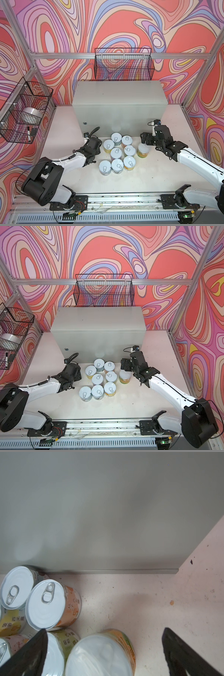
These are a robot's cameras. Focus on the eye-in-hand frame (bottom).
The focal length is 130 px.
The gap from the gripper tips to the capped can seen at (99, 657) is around 6 centimeters.
